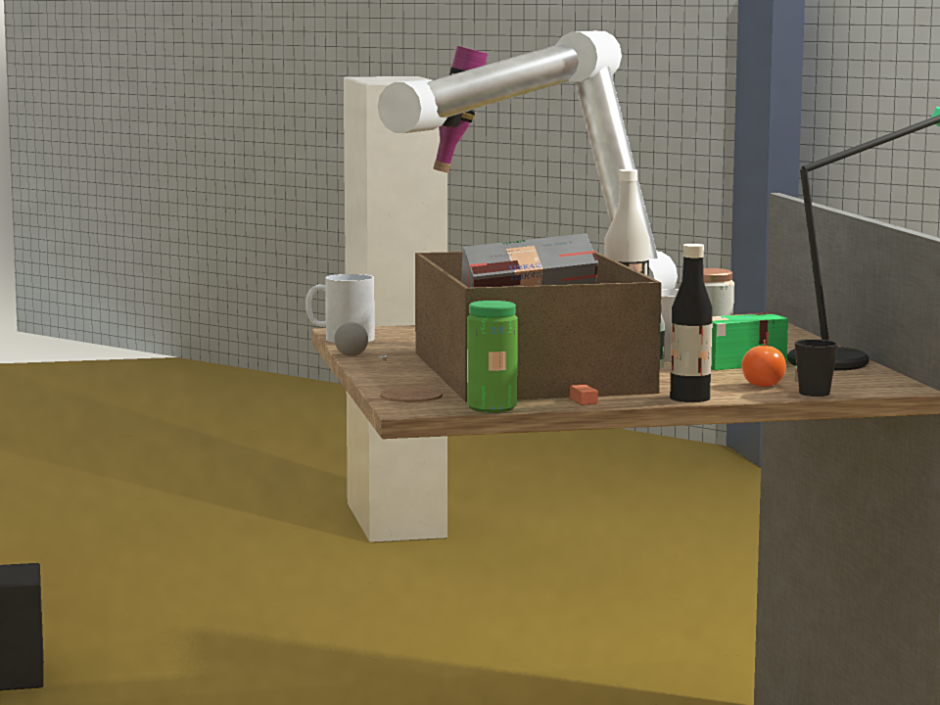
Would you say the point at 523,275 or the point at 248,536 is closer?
the point at 523,275

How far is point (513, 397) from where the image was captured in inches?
110.93

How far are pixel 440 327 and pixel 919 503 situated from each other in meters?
0.80

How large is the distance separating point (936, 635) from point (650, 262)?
2.720ft

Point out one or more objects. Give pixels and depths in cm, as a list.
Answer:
- jar (492, 356): 278.9 cm
- box (745, 337): 313.7 cm

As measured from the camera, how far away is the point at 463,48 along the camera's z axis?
3.56m

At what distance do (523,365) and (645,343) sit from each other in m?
0.19

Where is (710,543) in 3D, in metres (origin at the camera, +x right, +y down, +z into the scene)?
(0.614, 0.489, 4.968)

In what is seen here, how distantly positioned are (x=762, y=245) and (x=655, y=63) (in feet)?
2.37

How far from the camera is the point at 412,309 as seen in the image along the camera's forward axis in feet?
16.00

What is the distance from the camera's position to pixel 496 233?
645.7 cm

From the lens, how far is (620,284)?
9.520 ft

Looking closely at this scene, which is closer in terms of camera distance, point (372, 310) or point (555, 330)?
point (555, 330)

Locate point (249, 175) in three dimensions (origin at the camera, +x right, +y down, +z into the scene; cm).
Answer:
(-80.6, -64.5, 710.0)

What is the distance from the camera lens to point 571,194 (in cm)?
625.5

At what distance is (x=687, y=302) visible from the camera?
9.387 feet

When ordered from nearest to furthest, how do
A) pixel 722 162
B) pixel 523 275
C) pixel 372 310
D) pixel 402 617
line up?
pixel 523 275, pixel 372 310, pixel 402 617, pixel 722 162

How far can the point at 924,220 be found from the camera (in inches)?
217.89
